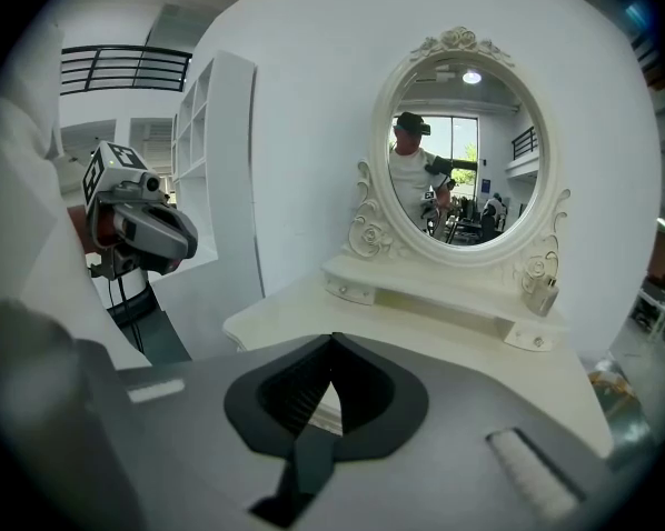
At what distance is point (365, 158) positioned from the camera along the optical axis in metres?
0.445

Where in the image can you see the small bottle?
(541,292)

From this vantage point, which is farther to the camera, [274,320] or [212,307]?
[212,307]

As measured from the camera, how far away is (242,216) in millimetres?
856

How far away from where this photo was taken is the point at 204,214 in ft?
3.888

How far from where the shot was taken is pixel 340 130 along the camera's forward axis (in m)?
0.497

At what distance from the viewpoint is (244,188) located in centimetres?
81.3

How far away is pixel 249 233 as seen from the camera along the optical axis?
92.3 cm

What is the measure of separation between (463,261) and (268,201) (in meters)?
0.880

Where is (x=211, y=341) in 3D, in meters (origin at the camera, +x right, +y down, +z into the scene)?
(-0.723, 0.464, 0.844)

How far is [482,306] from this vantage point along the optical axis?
0.322 m

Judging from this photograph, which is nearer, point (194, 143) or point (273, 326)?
point (273, 326)

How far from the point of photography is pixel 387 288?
0.423m

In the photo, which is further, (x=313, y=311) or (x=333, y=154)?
(x=333, y=154)

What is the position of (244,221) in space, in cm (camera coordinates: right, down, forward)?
(-50.2, -24.5, 87.0)

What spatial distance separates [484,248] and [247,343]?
2.155ft

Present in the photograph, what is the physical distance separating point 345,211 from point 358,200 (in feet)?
0.314

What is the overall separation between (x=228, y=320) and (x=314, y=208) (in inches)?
20.42
